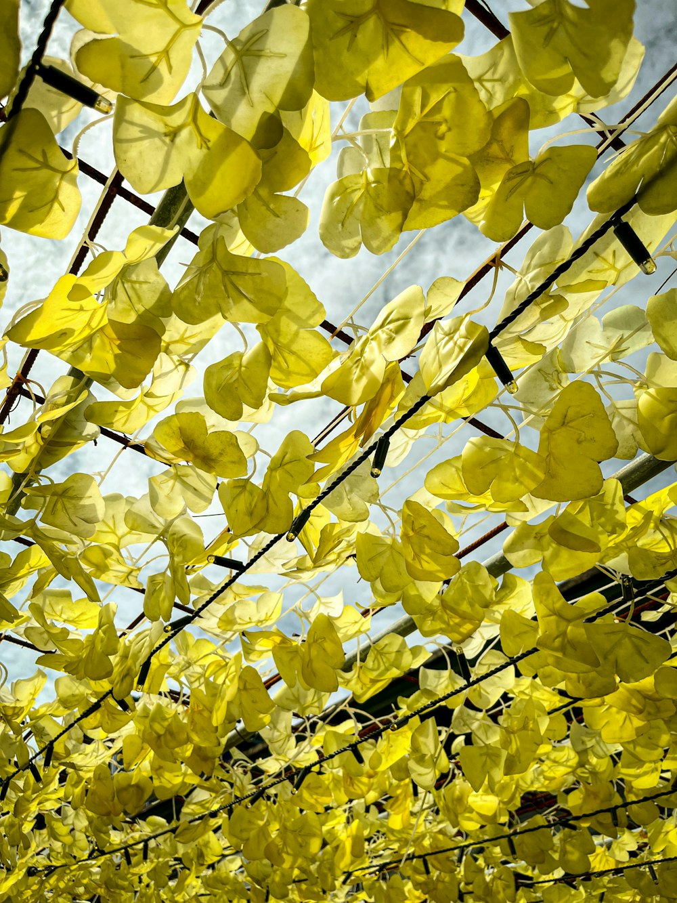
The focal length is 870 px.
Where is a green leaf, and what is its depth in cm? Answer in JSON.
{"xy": [183, 154], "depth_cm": 42.7}
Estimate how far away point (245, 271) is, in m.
0.480
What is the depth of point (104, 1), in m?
0.394
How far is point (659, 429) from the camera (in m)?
0.598
